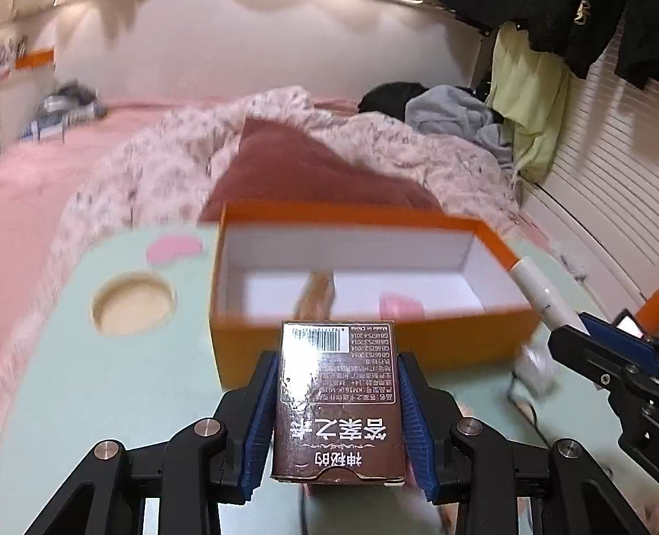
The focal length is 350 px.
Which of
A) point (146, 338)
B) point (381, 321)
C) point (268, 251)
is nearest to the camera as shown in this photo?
point (381, 321)

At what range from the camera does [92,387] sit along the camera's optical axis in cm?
18.5

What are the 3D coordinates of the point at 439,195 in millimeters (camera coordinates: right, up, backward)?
(266, 176, -799)

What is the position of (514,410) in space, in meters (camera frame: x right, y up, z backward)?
(0.140, -0.108, -0.218)

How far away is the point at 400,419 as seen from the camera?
0.10 meters

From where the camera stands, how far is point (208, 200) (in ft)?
1.36

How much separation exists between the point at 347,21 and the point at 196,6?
23.14 inches

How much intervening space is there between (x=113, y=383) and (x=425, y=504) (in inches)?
8.38

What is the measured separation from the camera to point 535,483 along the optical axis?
0.192ft

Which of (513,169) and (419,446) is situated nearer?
(419,446)

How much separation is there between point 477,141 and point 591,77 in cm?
47.9

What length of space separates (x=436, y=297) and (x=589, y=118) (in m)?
0.87

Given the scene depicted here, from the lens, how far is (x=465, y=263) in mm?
340

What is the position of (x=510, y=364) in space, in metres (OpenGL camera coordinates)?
(0.152, -0.081, -0.254)

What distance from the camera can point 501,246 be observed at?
0.28m

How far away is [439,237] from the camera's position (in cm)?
31.6

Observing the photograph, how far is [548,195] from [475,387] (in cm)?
92.1

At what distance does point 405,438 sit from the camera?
9.2 centimetres

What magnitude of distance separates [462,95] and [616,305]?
87.9 cm

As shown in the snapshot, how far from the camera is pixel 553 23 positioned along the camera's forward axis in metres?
0.54

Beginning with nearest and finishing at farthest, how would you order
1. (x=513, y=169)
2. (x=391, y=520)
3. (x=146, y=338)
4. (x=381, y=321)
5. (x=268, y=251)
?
1. (x=381, y=321)
2. (x=391, y=520)
3. (x=146, y=338)
4. (x=268, y=251)
5. (x=513, y=169)

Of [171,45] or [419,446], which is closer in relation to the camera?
[419,446]

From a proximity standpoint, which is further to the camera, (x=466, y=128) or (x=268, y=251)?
(x=466, y=128)
